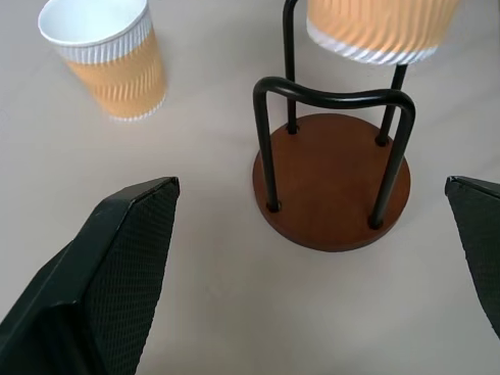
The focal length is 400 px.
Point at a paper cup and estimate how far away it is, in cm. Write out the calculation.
Position in the image: (96, 20)
Opposite edges: (77, 75), (149, 15)
Apparent span = √((149 - 77)² + (75 - 15)²) = 94 px
Physical span ≈ 6.4 cm
Distance from the camera = focal length × physical span / apparent span = 400 × 6.4 / 94 = 27.2 cm
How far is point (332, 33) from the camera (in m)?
0.170
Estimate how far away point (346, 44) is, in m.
0.168
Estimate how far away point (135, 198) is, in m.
0.080
